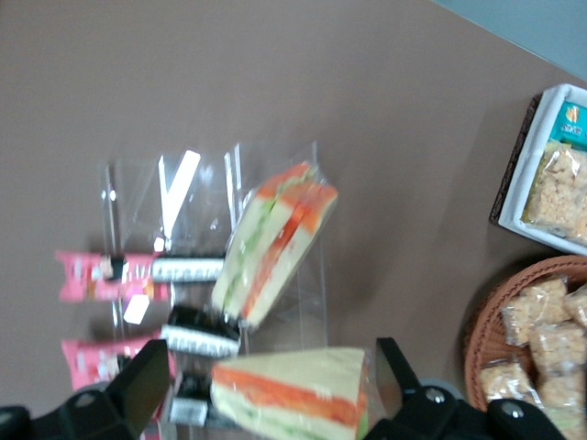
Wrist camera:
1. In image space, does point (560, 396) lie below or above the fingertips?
below
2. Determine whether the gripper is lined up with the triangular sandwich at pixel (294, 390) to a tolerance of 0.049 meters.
no
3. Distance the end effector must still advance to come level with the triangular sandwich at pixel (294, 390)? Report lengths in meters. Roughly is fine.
0.10 meters
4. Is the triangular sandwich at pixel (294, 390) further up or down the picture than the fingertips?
down
